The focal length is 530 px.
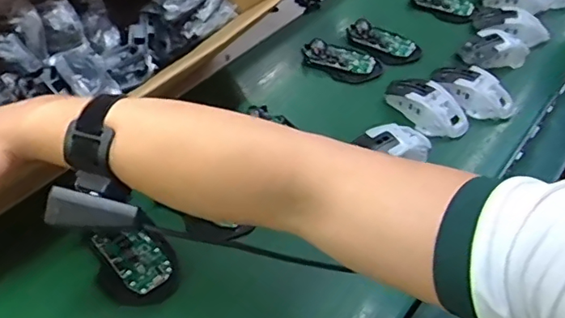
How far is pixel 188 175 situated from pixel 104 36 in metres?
0.320

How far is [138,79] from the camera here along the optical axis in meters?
0.603

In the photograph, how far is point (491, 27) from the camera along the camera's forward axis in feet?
2.530

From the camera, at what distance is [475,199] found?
1.051ft

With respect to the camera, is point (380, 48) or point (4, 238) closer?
point (4, 238)

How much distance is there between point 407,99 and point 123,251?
1.261ft

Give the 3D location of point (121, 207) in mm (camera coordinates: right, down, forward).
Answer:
(-120, 36, 395)

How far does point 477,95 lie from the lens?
0.677 meters

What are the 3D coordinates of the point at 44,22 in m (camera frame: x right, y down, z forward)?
(-0.243, -0.140, 0.542)

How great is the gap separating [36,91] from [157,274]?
219mm

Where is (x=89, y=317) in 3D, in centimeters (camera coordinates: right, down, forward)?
(-18.8, 15.4, 51.4)

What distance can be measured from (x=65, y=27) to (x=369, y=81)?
15.47 inches

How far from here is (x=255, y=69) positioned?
0.883 metres

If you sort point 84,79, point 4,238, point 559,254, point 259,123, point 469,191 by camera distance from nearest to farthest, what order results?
point 559,254 → point 469,191 → point 259,123 → point 84,79 → point 4,238

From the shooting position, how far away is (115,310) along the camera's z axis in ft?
1.707

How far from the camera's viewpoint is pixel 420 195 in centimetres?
32.4

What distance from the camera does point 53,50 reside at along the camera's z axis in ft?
1.853

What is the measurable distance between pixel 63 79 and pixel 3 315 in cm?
23.8

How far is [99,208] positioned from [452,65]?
0.536 m

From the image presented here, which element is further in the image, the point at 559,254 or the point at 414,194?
the point at 414,194

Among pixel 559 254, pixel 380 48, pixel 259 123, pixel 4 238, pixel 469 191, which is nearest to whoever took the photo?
pixel 559 254

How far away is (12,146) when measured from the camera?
1.305 ft

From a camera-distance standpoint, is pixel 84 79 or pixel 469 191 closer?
pixel 469 191
